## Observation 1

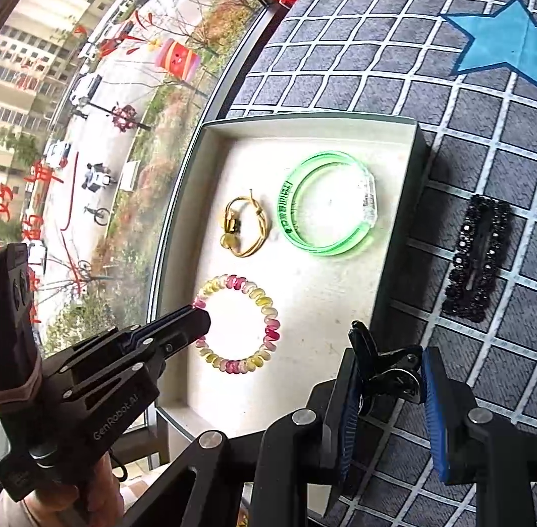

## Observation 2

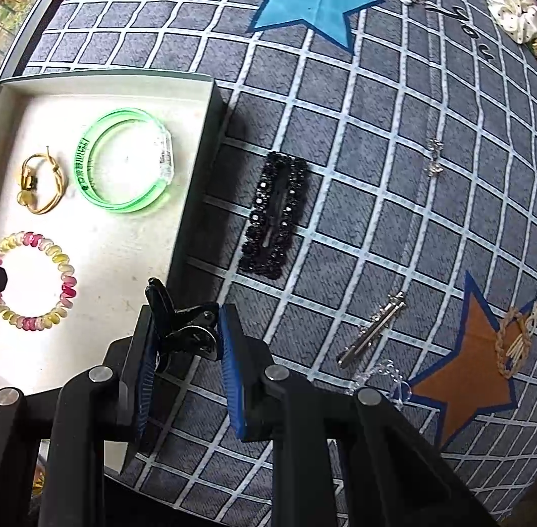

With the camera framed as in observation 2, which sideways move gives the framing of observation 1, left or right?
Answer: left
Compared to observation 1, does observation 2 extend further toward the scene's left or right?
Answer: right
